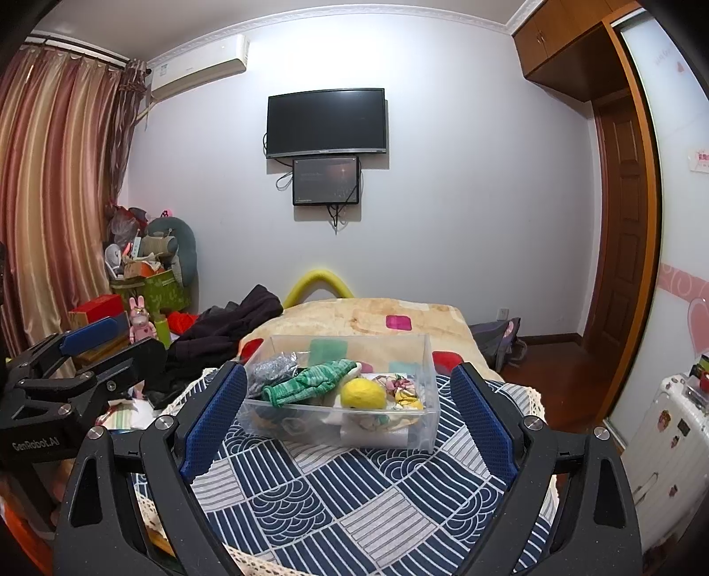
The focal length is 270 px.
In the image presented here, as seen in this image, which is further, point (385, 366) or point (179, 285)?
point (179, 285)

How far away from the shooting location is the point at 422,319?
3.008ft

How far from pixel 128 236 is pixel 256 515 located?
212.1cm

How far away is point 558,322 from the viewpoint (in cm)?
170.7

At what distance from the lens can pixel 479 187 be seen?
149.3 centimetres

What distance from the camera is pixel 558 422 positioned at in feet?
3.340

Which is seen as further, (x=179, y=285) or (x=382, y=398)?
(x=179, y=285)

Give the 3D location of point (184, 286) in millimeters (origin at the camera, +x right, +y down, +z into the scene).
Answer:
(-1114, -61, 1644)

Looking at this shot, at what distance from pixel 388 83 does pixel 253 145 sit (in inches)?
38.05

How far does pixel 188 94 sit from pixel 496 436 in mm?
2425

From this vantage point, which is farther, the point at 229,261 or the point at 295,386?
the point at 229,261

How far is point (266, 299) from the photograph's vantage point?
3.363 ft

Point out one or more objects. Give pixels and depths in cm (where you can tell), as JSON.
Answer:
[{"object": "flowered cloth", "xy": [401, 385], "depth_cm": 31.8}, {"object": "clear plastic bin", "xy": [425, 425]}, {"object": "navy patterned cloth", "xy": [354, 500], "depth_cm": 22.6}, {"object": "beige blanket", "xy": [354, 319], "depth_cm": 89.7}, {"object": "yellow ball", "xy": [363, 393], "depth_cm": 27.0}]

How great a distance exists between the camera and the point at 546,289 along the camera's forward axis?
1640 mm

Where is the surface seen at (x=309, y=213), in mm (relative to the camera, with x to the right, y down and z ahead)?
(-228, -501, 1635)

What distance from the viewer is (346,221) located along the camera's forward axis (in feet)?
5.354

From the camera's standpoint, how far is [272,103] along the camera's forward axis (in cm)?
136.9

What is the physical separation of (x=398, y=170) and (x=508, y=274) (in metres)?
1.015
